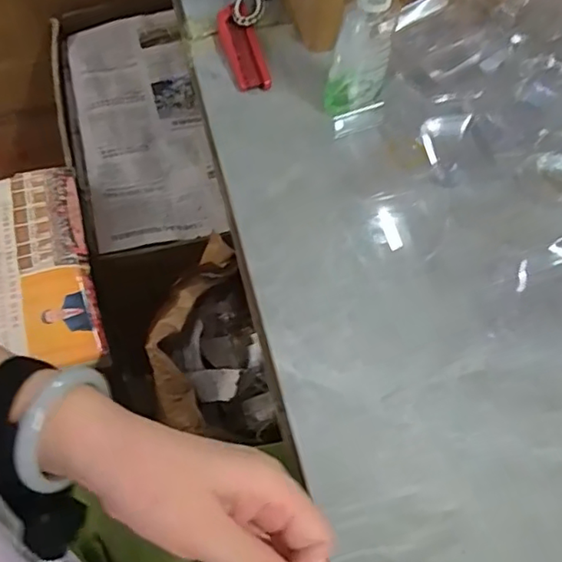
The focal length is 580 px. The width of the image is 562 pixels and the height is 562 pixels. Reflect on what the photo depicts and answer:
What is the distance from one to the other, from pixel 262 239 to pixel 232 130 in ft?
0.391

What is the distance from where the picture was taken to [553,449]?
37.1 centimetres

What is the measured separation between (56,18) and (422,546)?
117.7cm

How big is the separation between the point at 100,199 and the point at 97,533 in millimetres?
602

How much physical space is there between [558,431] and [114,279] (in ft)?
2.084

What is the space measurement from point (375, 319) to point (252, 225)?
0.116 metres

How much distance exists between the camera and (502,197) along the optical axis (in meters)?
0.471

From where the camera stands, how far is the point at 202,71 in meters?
0.539

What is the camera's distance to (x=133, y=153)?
3.154 ft

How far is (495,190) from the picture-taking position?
1.564 ft

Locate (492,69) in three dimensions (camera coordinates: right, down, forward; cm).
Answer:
(17.0, -17.6, 52.6)

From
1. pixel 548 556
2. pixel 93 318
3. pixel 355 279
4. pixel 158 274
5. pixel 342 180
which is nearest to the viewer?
pixel 548 556

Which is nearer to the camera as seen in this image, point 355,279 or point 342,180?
point 355,279

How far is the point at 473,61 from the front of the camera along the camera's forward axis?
524 millimetres

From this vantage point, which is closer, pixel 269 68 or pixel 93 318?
pixel 269 68

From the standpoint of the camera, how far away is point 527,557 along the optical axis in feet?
1.103

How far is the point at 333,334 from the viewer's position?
399mm

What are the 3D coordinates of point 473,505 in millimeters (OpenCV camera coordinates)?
(106, 129, 346)

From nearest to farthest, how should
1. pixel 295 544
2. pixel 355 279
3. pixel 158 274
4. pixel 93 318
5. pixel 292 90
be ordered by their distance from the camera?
1. pixel 295 544
2. pixel 355 279
3. pixel 292 90
4. pixel 93 318
5. pixel 158 274

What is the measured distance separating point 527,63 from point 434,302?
9.70 inches

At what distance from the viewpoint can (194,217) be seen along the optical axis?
0.914m

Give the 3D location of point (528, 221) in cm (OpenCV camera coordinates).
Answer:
(17.3, -4.2, 45.2)

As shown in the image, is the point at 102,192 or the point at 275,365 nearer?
the point at 275,365
